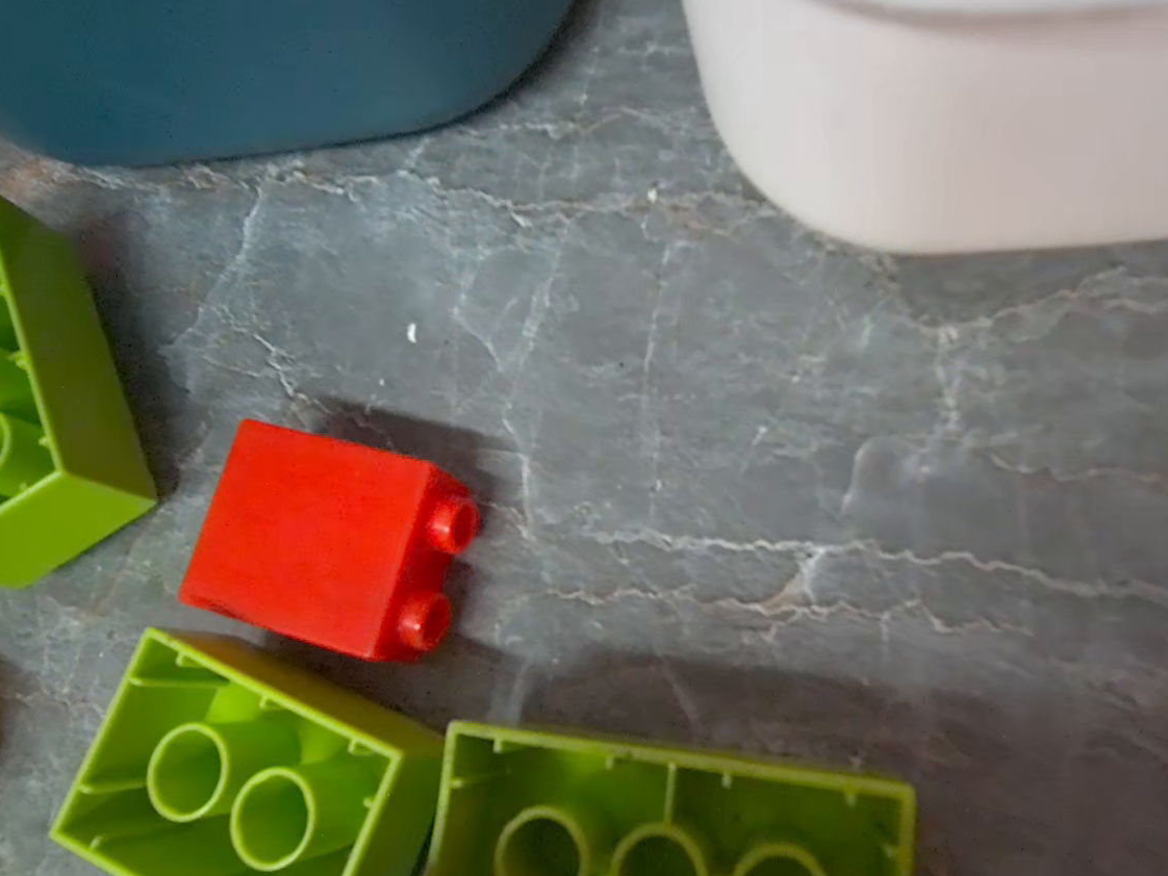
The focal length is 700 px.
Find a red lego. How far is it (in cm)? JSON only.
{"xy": [338, 525], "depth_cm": 11.8}
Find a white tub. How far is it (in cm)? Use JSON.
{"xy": [963, 88], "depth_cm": 7.9}
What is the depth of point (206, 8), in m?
0.108
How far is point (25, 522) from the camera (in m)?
0.123
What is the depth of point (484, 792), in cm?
10.4
